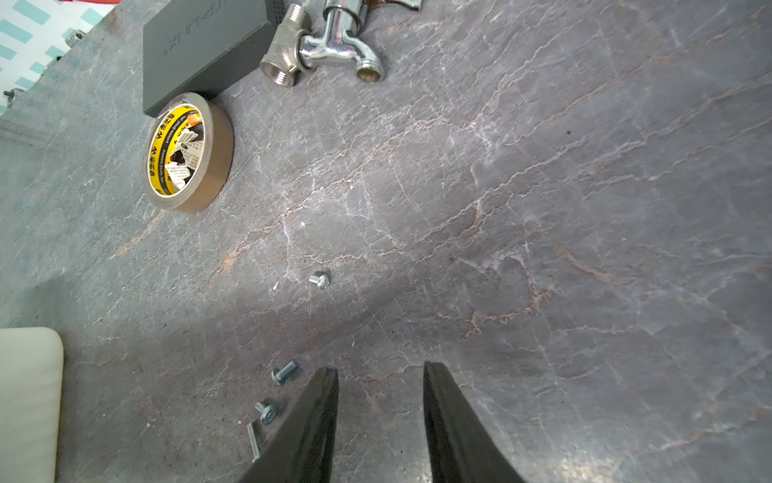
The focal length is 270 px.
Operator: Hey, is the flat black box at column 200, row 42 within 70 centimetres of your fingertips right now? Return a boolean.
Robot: true
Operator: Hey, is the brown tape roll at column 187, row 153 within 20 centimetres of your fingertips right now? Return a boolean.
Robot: false
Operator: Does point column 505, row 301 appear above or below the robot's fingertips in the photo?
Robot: above
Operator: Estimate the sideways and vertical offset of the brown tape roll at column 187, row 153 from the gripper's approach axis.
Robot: 16.8 centimetres to the left; 4.1 centimetres up
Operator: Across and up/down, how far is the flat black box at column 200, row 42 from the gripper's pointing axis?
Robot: 16.4 centimetres to the left; 12.2 centimetres up
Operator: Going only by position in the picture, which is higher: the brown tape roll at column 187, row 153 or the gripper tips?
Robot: the brown tape roll at column 187, row 153
